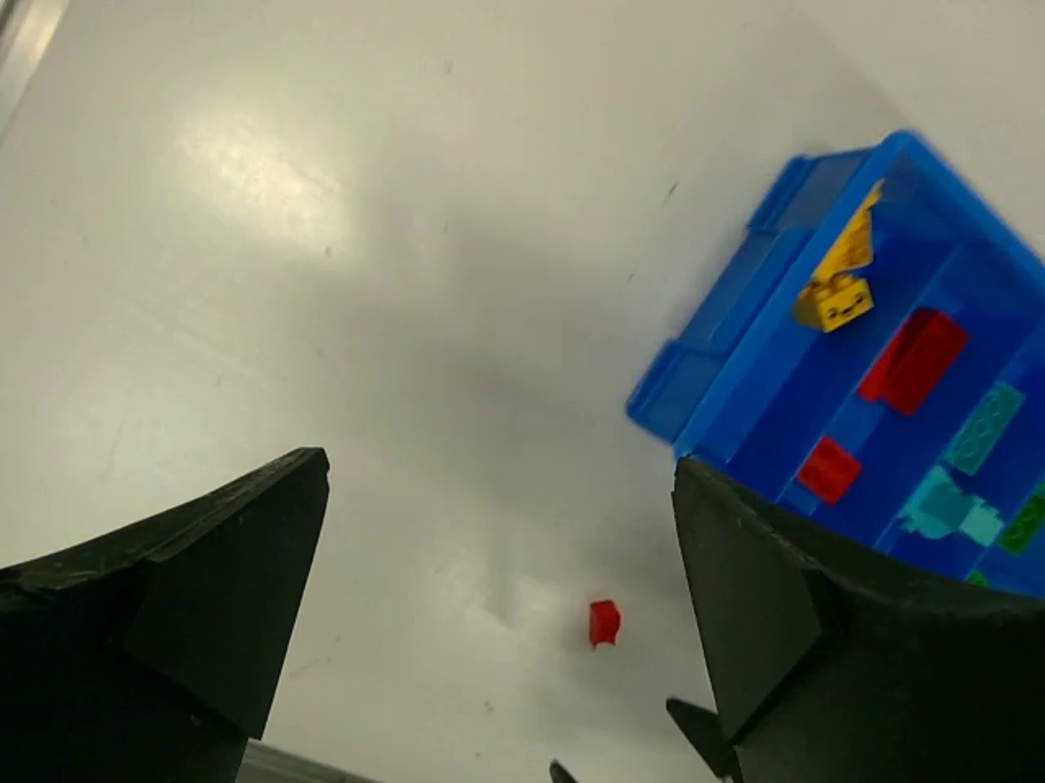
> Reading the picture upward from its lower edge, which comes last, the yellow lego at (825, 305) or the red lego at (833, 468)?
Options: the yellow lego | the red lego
the yellow lego
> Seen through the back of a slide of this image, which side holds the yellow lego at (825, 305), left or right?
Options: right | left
left
